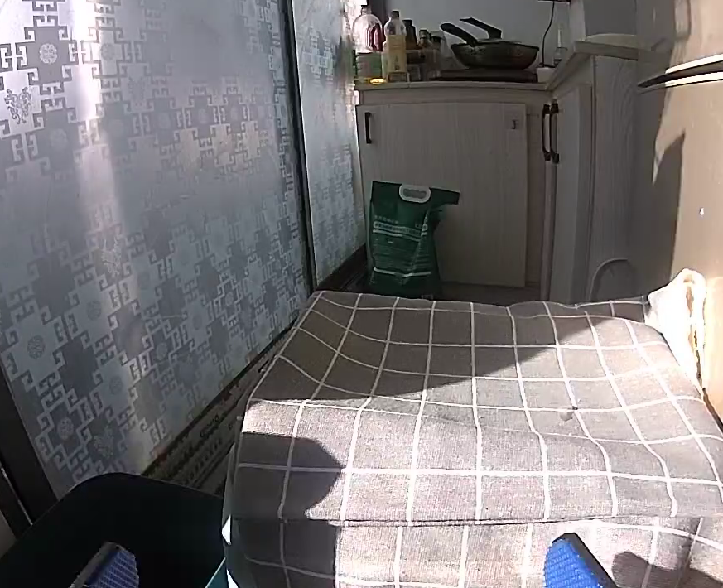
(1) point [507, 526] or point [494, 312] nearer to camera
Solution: point [507, 526]
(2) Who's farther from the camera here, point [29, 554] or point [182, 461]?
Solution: point [182, 461]
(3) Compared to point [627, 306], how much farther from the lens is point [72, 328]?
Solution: 17.5 centimetres
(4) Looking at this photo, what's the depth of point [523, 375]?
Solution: 33.7 centimetres
